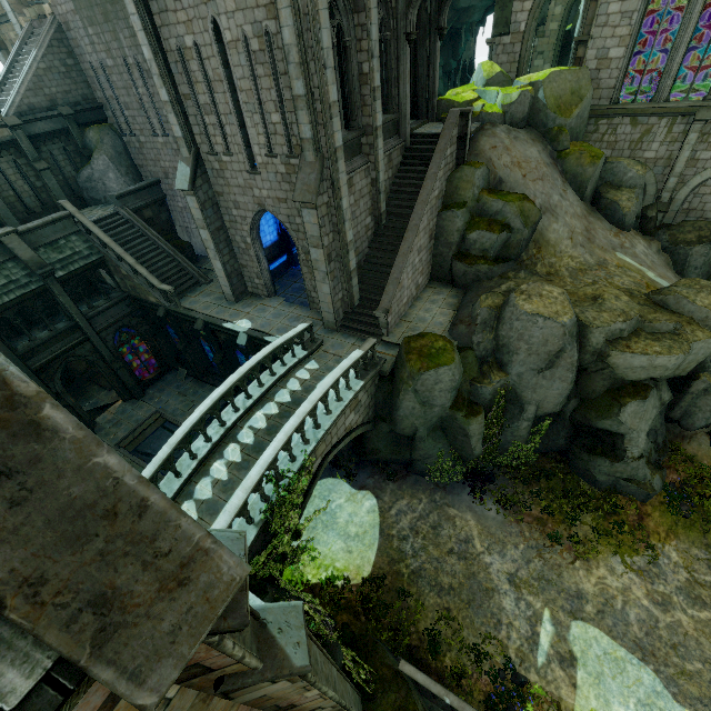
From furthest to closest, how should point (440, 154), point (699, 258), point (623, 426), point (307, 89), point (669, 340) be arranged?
point (699, 258) → point (440, 154) → point (623, 426) → point (669, 340) → point (307, 89)

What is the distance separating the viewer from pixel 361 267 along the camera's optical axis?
668 inches

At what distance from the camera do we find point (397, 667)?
11.0 meters

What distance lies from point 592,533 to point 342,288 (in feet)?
48.0

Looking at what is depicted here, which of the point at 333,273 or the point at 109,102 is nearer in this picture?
the point at 333,273

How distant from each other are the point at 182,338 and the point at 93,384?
997cm

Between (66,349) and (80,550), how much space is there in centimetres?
2267

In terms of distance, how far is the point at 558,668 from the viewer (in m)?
11.8

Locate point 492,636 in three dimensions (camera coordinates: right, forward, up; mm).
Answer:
(4821, 12492, -9857)

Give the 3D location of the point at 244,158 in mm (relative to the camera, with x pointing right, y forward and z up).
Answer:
(-4509, 14500, 8043)

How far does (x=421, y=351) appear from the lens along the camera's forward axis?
14.0 m

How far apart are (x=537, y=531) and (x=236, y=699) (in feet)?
47.9

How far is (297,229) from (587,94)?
16.6m

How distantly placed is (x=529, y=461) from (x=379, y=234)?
43.0 ft

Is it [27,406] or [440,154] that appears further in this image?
[440,154]

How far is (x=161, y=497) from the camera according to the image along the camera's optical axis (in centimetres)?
233

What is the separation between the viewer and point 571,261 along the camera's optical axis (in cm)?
1705

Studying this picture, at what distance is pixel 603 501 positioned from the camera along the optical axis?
15.2 m

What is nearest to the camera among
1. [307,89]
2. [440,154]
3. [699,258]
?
[307,89]

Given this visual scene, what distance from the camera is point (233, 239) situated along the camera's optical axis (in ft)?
59.1

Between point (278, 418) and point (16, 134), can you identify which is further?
point (16, 134)

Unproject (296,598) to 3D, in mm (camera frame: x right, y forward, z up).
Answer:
(-1767, 10570, -7218)

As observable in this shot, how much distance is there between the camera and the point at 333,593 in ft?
43.7
